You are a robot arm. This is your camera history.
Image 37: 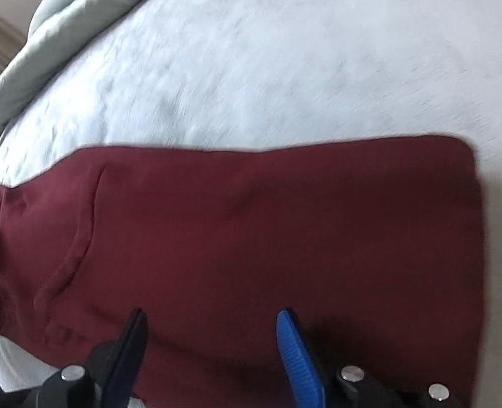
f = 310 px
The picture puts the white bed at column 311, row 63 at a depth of 26.4 cm.
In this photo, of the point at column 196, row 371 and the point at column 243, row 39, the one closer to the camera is the point at column 196, row 371.
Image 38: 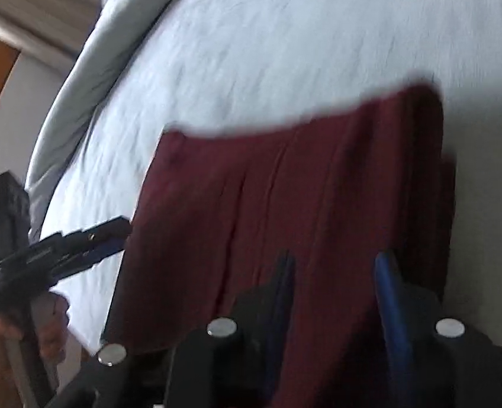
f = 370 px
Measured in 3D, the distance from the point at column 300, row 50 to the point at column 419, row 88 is 20.6 cm.
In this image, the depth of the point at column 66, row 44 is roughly 134.0 cm.
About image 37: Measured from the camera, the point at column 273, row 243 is 15.0 cm away.
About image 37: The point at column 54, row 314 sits 18.1 cm from the camera.
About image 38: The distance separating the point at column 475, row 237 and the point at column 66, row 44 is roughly 166.5 cm.
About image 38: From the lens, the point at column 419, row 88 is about 15.8 cm away.
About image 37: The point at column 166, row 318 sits 15.2 cm from the camera.
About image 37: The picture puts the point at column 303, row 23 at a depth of 31.1 cm.
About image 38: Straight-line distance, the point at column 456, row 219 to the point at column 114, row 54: 87.1 cm.
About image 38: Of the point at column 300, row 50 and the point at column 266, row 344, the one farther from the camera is the point at column 300, row 50.
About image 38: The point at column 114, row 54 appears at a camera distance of 81.0 cm.
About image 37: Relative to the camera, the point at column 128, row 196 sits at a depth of 19.9 cm.
